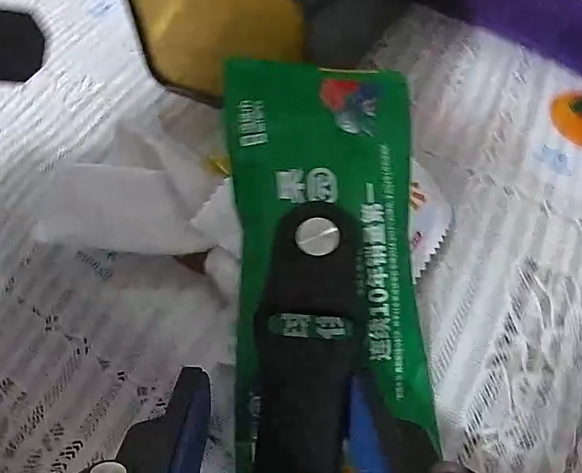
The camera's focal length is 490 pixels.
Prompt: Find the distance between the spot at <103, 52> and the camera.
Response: 22.1 centimeters

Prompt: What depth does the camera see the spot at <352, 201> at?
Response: 13.3 centimeters

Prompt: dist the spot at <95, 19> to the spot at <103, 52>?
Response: 3.9 centimeters

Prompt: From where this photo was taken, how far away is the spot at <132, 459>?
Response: 7.7 centimeters

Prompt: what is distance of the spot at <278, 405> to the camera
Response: 11.2 centimeters

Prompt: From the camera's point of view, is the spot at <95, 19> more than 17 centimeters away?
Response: Yep

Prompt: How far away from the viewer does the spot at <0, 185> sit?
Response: 17.5 centimeters

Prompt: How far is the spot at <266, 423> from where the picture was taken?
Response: 11.0 centimeters

